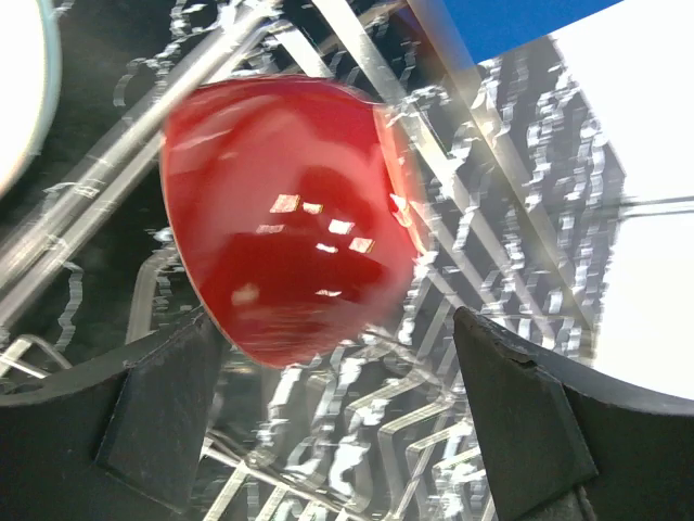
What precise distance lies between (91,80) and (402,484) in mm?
339

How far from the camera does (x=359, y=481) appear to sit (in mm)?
305

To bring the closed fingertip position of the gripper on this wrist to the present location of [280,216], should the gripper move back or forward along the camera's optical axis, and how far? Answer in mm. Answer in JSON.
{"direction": "back", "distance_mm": 27}

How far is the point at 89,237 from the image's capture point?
0.20 m

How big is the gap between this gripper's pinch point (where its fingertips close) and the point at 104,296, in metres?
0.13

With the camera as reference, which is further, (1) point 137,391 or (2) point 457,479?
(2) point 457,479

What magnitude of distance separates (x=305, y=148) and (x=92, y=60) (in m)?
0.15

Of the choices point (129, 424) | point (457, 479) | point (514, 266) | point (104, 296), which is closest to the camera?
point (129, 424)

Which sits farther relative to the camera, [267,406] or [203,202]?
[267,406]

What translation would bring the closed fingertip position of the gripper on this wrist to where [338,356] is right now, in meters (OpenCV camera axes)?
(-0.005, 0.044, 0.144)

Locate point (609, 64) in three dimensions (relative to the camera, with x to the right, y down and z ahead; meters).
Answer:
(0.319, -0.244, 0.510)

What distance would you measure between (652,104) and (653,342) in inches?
13.22

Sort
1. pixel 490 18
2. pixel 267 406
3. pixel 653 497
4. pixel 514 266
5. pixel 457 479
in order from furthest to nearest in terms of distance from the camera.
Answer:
pixel 514 266
pixel 457 479
pixel 490 18
pixel 267 406
pixel 653 497

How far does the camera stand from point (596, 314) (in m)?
0.58

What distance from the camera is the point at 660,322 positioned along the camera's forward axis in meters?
0.62

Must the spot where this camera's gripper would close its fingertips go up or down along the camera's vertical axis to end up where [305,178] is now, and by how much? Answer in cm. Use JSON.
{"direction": "up", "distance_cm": 4.4}

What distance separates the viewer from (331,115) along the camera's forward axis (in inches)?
5.26

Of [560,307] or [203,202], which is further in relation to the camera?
[560,307]

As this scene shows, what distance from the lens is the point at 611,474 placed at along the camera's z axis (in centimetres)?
6.6

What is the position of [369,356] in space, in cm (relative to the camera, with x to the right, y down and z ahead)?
(1.5, 6.8, 31.2)

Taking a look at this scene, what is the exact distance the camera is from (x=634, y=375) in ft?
2.02

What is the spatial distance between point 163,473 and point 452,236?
31.8cm

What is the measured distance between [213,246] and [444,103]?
30.9 centimetres

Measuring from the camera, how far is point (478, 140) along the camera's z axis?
0.40 meters

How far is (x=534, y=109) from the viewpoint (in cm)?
47.1

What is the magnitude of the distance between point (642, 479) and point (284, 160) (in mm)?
107

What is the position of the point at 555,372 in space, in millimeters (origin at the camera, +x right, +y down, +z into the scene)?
(45, 23, 90)
